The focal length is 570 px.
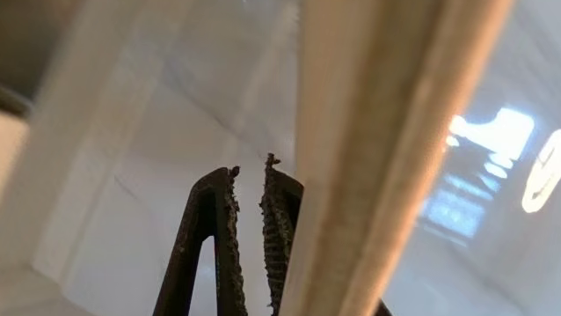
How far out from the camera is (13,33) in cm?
54.6

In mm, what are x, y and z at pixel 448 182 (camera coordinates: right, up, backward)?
(161, -26, -580)

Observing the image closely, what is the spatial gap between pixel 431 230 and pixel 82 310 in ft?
1.270

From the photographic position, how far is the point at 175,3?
611 millimetres

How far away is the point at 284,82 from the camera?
609mm

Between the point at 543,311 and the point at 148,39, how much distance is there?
48.0 centimetres

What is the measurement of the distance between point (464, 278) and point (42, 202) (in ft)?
1.403

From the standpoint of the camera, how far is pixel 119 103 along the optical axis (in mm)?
605

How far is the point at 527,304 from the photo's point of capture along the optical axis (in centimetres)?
57.2

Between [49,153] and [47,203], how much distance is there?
0.059 meters

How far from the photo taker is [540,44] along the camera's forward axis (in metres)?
0.581

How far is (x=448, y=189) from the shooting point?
58.0cm

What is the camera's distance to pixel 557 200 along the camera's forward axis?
574 mm

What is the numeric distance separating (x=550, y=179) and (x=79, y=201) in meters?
0.479

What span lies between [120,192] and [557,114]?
17.67 inches

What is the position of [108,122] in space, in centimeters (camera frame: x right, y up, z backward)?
(-18.8, 3.8, -60.3)

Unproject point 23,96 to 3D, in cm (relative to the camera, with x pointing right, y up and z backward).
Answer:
(-25.1, 6.1, -53.1)

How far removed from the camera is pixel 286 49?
0.608m
